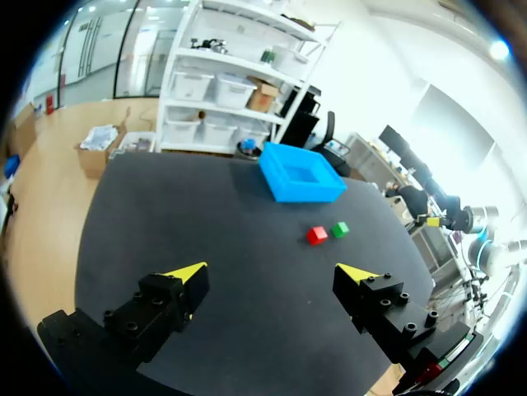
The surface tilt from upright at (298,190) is 2°.
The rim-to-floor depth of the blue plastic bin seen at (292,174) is 6.6 centimetres.
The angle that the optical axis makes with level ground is 41°.
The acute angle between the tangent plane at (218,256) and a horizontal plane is 0°.
